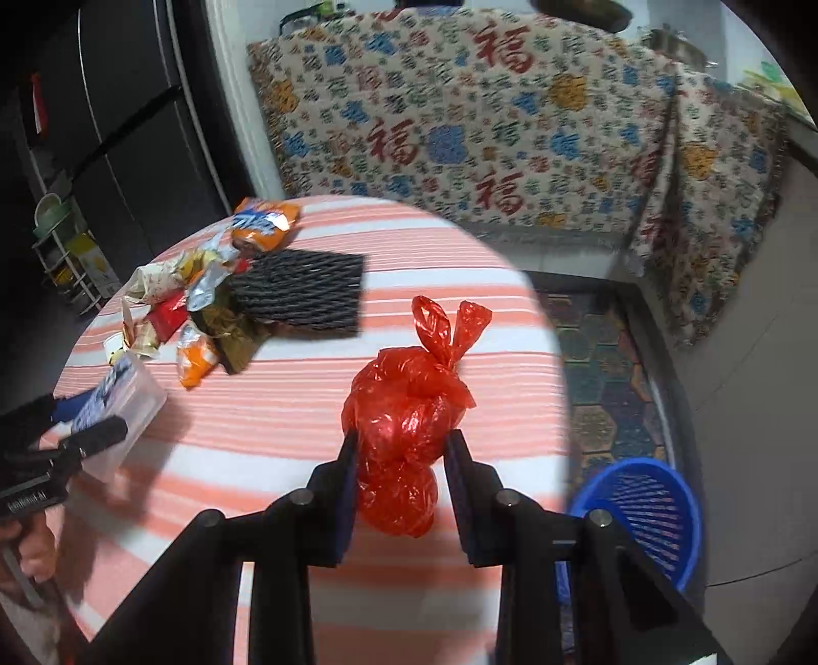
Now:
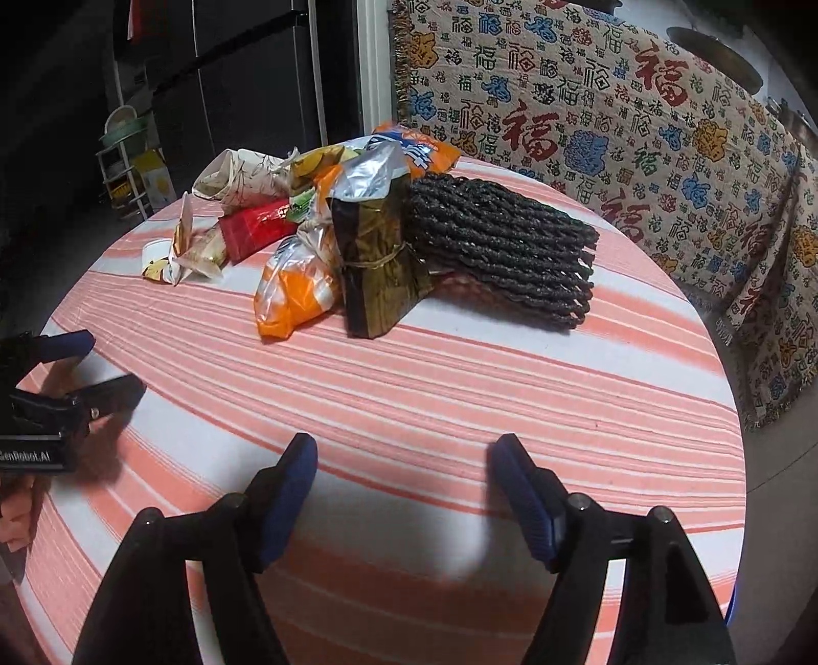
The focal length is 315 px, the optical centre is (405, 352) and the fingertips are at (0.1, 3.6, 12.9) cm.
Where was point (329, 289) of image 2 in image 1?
[211, 351]
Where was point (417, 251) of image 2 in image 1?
[250, 317]
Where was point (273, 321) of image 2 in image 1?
[187, 378]
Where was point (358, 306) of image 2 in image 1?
[224, 358]
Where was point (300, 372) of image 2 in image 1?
[206, 402]
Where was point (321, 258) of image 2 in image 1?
[203, 335]
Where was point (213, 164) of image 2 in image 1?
[132, 277]
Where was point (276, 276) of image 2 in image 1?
[182, 352]
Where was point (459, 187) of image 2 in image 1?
[259, 273]
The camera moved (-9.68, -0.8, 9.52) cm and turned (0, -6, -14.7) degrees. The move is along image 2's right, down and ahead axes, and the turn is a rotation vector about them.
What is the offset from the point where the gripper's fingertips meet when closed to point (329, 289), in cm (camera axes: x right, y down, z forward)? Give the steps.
Match in image 1: (211, 351)
Lens distortion: too large to triangulate
Estimated depth ≈ 15.3 cm
Right of the camera ≈ -3.8 cm
Down from the camera ≈ -3.2 cm
From the fingertips = (right, down, depth) - fingertips = (-3.8, -3.2, 15.3) - (0.1, 3.6, 12.9) = (-3.9, -6.8, 2.4) cm
Between the fingers? no
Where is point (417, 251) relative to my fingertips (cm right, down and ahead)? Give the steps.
Match in image 1: (250, 317)
Lens distortion: too large to triangulate
Estimated depth ≈ 15.1 cm
Right of the camera ≈ 0.6 cm
Down from the camera ≈ -5.0 cm
From the fingertips = (right, down, depth) - fingertips = (0.6, -5.0, 15.1) - (0.1, 3.6, 12.9) = (0.5, -8.6, 2.2) cm
Between the fingers? no
